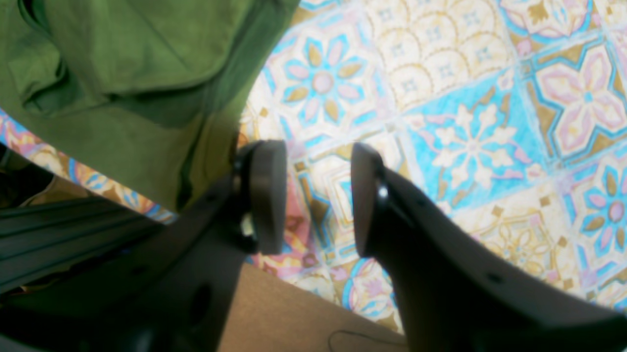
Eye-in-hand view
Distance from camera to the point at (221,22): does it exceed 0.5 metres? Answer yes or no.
no

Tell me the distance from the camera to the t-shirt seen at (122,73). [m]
0.198

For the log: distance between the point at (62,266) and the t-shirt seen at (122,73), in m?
0.240

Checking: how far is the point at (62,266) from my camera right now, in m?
0.291

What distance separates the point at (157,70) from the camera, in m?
0.201

